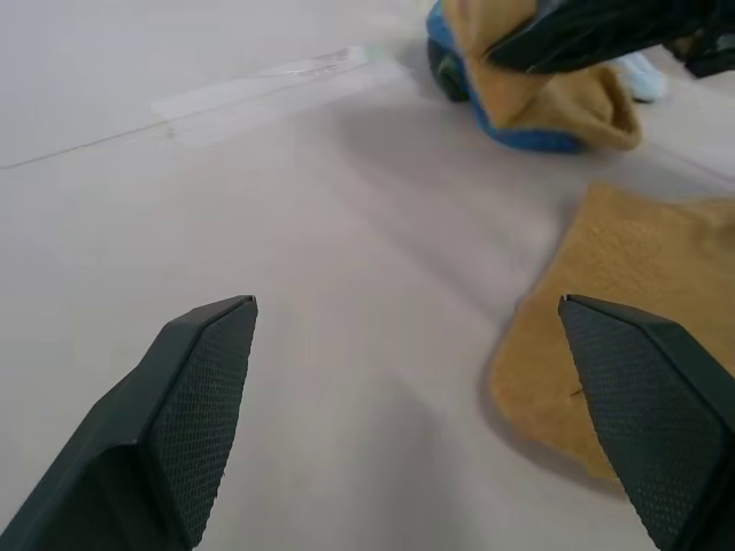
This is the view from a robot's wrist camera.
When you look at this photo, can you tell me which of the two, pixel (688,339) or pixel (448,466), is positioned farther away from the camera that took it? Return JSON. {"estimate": "pixel (448,466)"}
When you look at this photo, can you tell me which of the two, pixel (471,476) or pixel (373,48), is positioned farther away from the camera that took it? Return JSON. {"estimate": "pixel (373,48)"}
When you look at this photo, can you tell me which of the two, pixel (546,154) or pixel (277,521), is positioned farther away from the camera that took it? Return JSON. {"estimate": "pixel (546,154)"}
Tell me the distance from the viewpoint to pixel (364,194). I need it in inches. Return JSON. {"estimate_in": 8.6}
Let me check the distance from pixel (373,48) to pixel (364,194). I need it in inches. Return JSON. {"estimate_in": 8.2}
